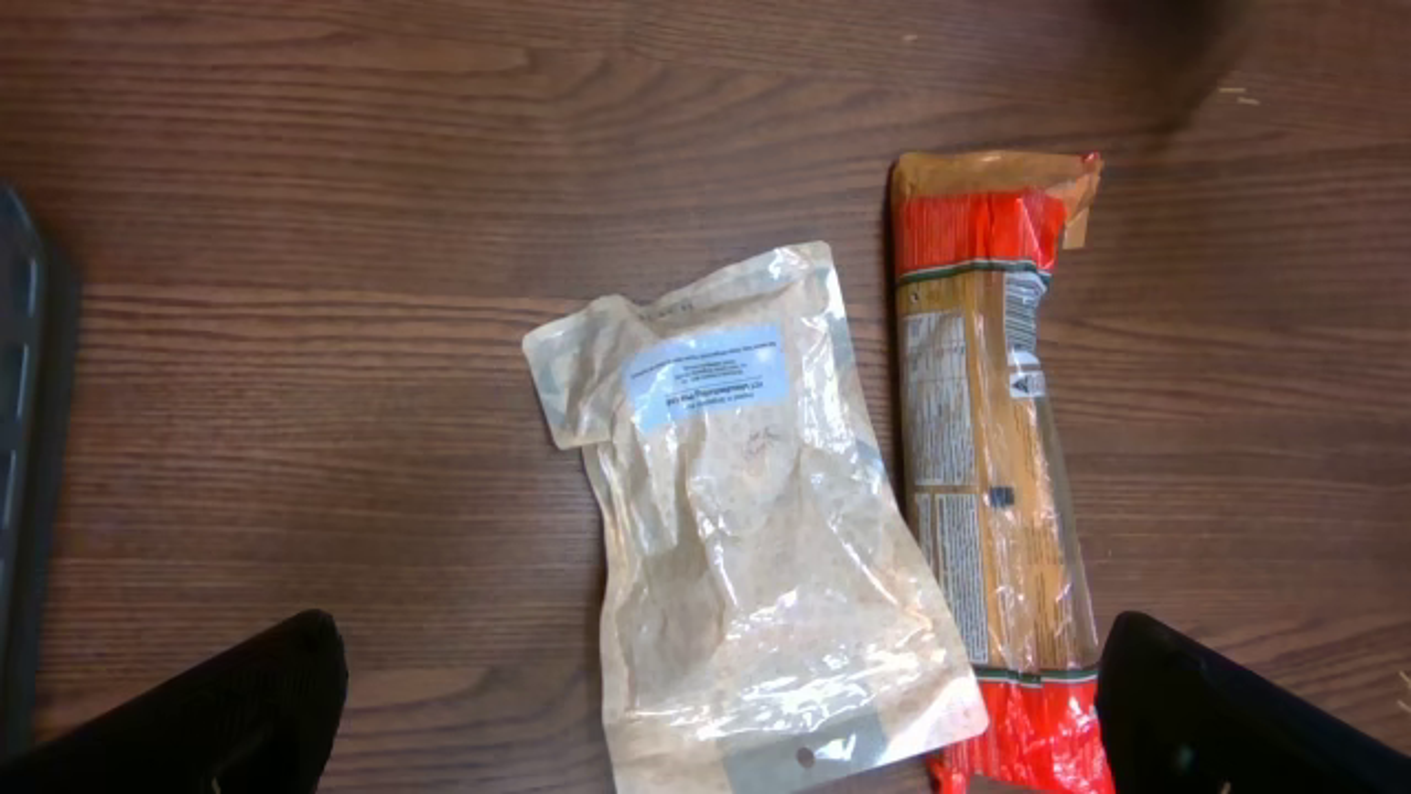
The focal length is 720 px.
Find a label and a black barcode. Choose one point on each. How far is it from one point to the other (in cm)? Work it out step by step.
Label: at (713, 371), depth: about 30.7 cm
Black barcode: at (1021, 283), depth: about 30.9 cm
Gap in the image plane: about 13.9 cm
Depth gap = 30.9 - 30.7 = 0.2 cm
Distance = sqrt(gap in the image plane^2 + depth gap^2) = sqrt(13.9^2 + 0.2^2) = 13.9 cm
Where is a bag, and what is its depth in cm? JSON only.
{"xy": [785, 669], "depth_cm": 29.7}
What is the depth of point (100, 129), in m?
0.302
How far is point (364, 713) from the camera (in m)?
0.295
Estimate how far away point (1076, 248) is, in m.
0.385
